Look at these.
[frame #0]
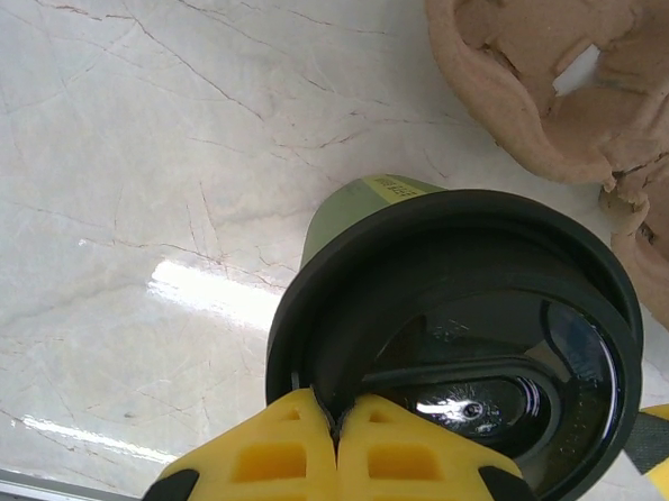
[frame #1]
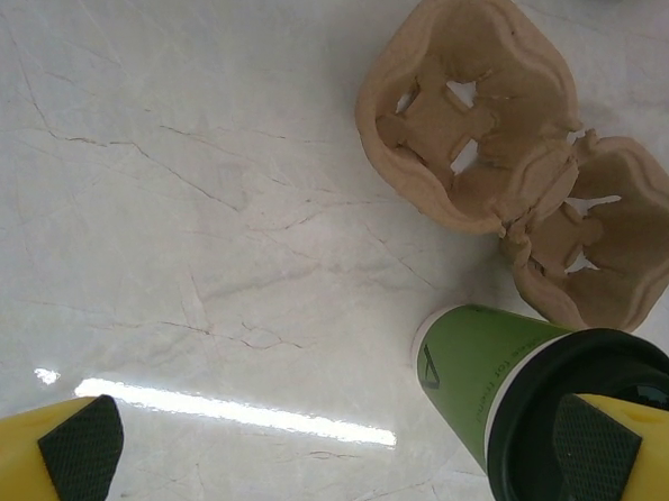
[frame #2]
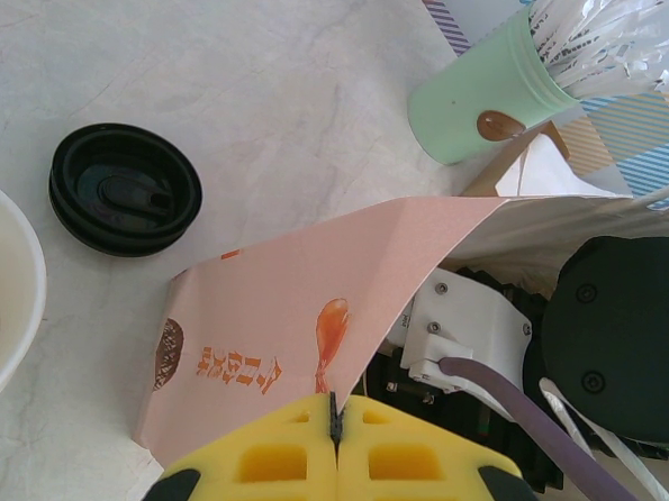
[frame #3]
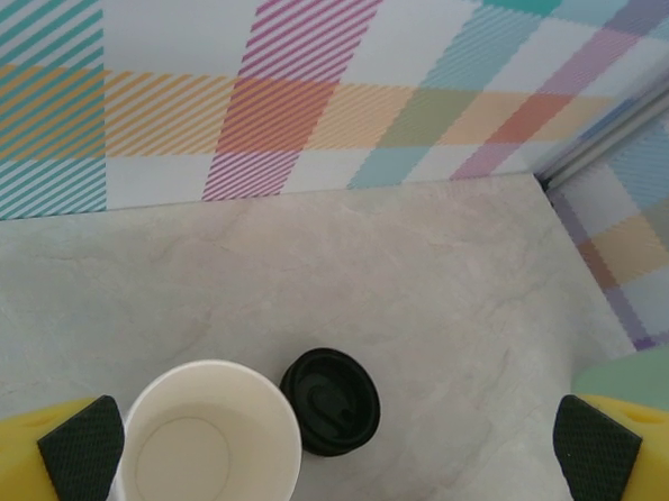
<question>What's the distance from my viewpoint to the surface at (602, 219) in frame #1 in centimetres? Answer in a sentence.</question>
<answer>Seen from the camera, the surface at (602, 219) in frame #1 lies at a depth of 28.1 cm.</answer>
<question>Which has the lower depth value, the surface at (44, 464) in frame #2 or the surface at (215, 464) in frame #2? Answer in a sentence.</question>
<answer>The surface at (44, 464) in frame #2 and the surface at (215, 464) in frame #2 differ in depth, and the closer of them is the surface at (215, 464) in frame #2.</answer>
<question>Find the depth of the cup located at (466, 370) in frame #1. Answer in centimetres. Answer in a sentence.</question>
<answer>The cup located at (466, 370) in frame #1 has a depth from the camera of 20.1 cm.</answer>
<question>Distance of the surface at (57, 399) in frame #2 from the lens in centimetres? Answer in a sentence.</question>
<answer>The camera sees the surface at (57, 399) in frame #2 at a depth of 25.9 cm.</answer>
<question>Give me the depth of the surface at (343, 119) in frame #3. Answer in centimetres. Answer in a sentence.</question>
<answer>The scene depth at the surface at (343, 119) in frame #3 is 41.3 cm.</answer>
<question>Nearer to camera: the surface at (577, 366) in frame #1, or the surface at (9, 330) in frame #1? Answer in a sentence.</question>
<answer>Between the surface at (577, 366) in frame #1 and the surface at (9, 330) in frame #1, the one more in the foreground is the surface at (577, 366) in frame #1.</answer>
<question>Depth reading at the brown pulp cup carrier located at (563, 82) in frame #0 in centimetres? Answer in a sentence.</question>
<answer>As far as I can tell, the brown pulp cup carrier located at (563, 82) in frame #0 is 18.7 cm from the camera.</answer>
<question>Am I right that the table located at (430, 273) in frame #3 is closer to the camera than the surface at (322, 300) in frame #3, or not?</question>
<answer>nope</answer>
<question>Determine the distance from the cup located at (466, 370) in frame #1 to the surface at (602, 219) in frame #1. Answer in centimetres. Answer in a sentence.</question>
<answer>The straight-line distance between the cup located at (466, 370) in frame #1 and the surface at (602, 219) in frame #1 is 15.6 cm.</answer>
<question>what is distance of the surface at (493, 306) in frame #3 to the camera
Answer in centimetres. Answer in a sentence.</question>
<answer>Looking through the camera, the surface at (493, 306) in frame #3 is about 55.2 cm away.</answer>
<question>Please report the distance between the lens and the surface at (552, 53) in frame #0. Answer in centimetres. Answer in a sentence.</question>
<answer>The distance between the lens and the surface at (552, 53) in frame #0 is 18.2 cm.</answer>
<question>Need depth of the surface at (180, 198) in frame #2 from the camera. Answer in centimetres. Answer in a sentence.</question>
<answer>As far as I can tell, the surface at (180, 198) in frame #2 is 30.5 cm from the camera.</answer>
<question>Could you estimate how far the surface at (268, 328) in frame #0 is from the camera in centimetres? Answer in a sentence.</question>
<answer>As far as I can tell, the surface at (268, 328) in frame #0 is 21.4 cm from the camera.</answer>
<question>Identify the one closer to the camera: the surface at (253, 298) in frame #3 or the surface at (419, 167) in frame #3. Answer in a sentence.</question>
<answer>Of the surface at (419, 167) in frame #3 and the surface at (253, 298) in frame #3, the one nearer the lens is the surface at (253, 298) in frame #3.</answer>
